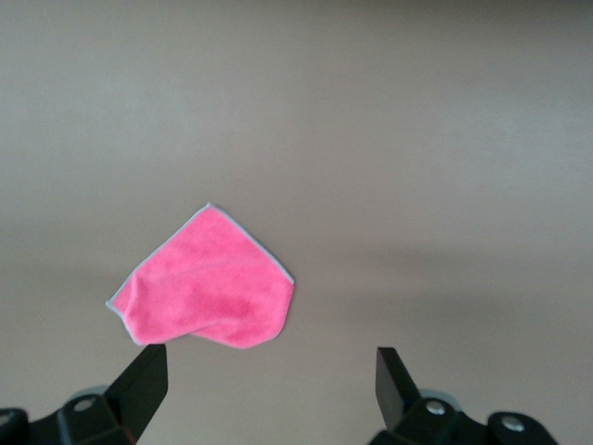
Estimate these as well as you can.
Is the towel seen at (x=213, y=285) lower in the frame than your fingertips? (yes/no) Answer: No.
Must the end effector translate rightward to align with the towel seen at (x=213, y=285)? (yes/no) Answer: No
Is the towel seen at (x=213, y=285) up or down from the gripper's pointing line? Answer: Move down.
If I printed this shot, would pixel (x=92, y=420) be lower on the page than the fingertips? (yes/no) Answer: Yes.
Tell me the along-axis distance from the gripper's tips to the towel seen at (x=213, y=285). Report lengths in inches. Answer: 14.9 inches ahead.
